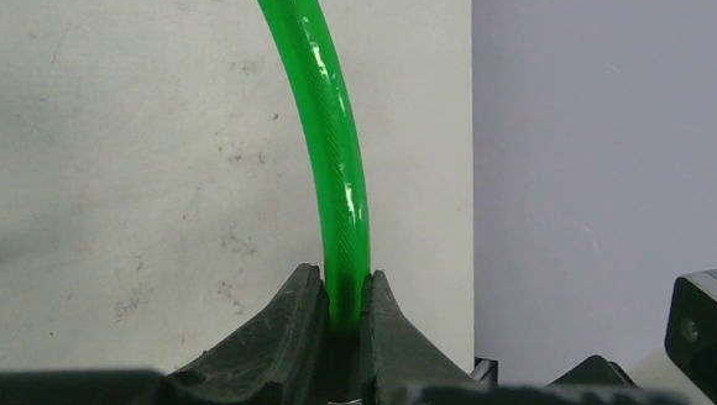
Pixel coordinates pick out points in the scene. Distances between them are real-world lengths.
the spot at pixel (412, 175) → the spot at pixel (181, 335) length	266 millimeters
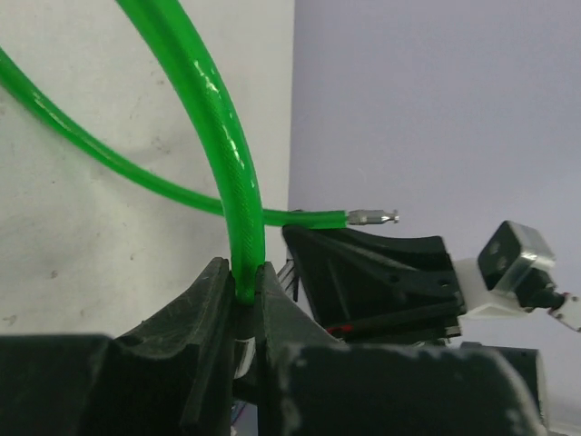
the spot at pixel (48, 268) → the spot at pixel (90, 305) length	52 millimeters
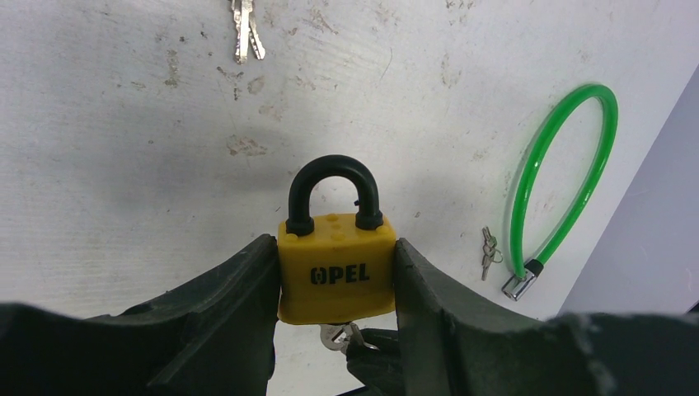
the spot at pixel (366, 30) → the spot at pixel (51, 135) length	158 millimeters
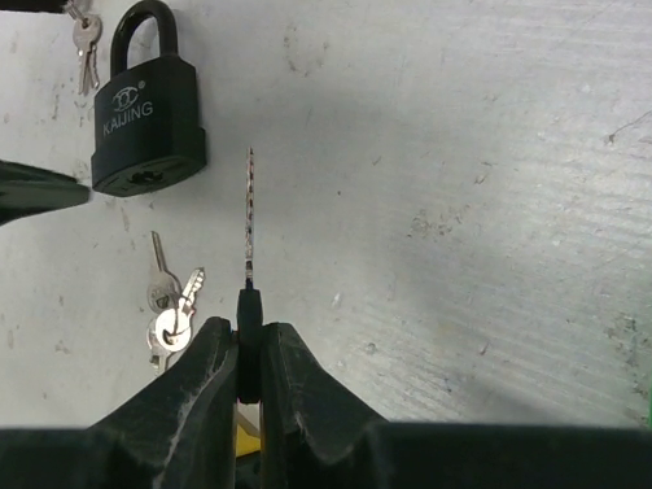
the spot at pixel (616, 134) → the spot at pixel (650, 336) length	54 millimeters
